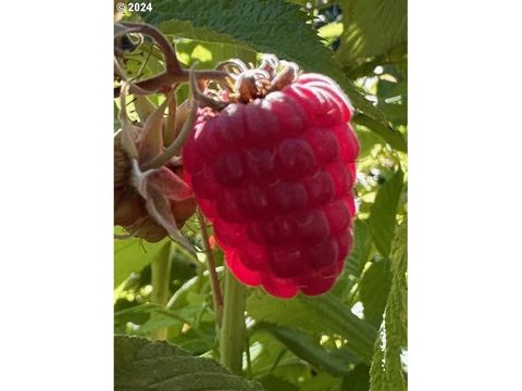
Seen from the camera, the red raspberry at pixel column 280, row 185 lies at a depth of 21.4 centimeters.
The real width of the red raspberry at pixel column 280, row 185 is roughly 1.9 centimeters.
